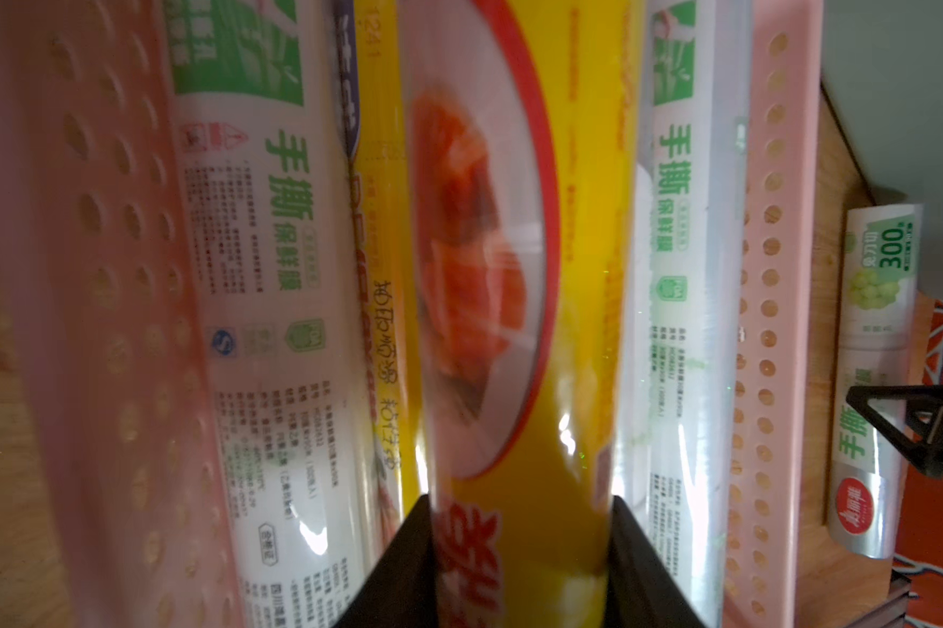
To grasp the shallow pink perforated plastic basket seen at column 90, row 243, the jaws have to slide left.
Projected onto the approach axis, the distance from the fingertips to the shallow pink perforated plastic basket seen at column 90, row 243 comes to 1.6 cm.
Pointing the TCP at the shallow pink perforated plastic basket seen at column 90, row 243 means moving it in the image up.
